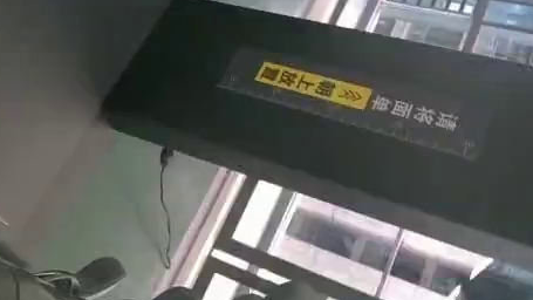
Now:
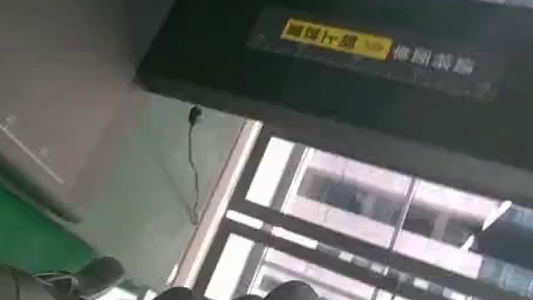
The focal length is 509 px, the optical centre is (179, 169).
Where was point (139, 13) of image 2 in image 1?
[107, 47]
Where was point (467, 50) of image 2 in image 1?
[451, 105]
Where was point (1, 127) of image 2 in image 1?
out of view
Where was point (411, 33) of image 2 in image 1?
[393, 83]
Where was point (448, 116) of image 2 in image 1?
[427, 175]
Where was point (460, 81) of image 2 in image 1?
[442, 137]
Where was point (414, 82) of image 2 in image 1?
[393, 135]
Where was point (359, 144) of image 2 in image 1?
[332, 199]
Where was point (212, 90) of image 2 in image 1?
[179, 132]
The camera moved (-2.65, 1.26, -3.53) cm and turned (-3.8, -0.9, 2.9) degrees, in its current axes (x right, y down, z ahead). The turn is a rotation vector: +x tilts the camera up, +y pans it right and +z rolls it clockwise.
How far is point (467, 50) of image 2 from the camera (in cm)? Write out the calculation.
Same point in image 1: (451, 105)
Lens distortion: small
With the camera's turn undone = (451, 105) rotated by (3.8, 0.9, -2.9) degrees = (460, 55)
Disparity in x = 460 − 467 = -7 px, too small to triangulate
Depth by eye ≈ 42.0 cm
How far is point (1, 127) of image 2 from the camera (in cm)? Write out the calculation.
Same point in image 1: out of view, so can't triangulate
Depth by eye ≈ 36.5 cm
